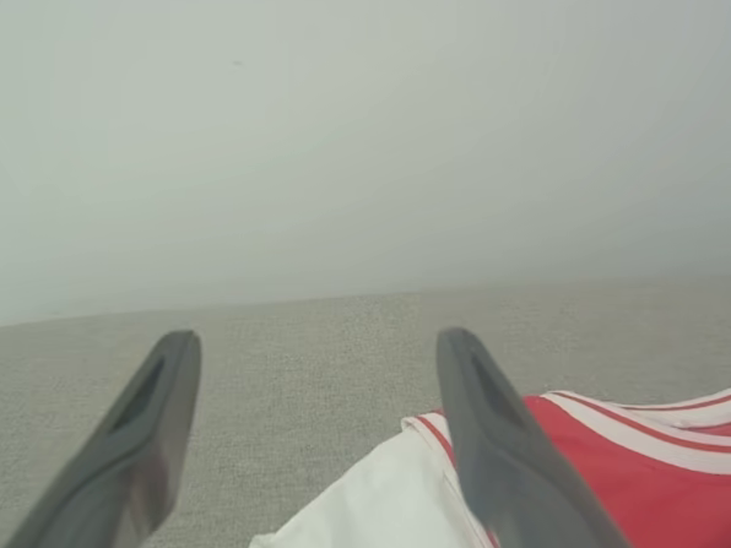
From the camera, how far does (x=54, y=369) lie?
39.3 centimetres

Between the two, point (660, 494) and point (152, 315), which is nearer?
point (660, 494)

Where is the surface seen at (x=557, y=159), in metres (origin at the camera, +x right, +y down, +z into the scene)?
(0.199, -0.118, 0.635)

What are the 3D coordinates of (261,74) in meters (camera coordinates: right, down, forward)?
(-0.098, -0.190, 0.575)

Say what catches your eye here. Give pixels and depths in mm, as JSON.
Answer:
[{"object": "pale wall", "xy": [344, 68], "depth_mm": 579}]

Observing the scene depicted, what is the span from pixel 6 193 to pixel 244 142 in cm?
25.2

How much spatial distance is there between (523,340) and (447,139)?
284 mm

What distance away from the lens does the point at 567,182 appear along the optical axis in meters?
0.65

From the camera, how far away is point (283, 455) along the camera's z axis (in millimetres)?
301

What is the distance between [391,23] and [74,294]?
1.449 feet

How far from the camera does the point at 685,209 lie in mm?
672

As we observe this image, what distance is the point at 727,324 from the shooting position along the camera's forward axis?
1.330 feet

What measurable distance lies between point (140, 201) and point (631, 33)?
0.51 metres

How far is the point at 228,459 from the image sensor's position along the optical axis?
30.1 centimetres

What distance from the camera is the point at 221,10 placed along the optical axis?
21.61 inches

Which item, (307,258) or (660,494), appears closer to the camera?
(660,494)

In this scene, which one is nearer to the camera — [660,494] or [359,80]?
[660,494]

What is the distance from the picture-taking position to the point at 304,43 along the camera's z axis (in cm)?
56.7
